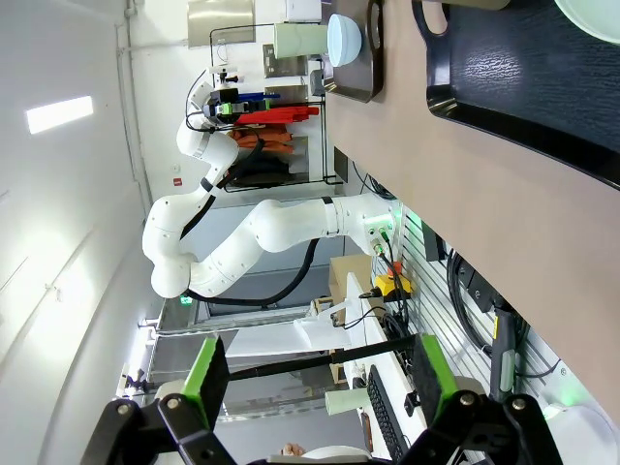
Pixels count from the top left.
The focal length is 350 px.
1. I'd like to know the distance between the point at (467, 206) and the point at (309, 162). Give it in m.
4.50 metres
2. Am I right that the point at (122, 185) is closer to the camera than the point at (409, 212), or not?
No
3. What distance separates the point at (64, 209) from the camera, in m?
2.33 metres
4. The point at (309, 162) vs the point at (272, 432): how much deeper into the scene is the first, in m?
1.93 metres
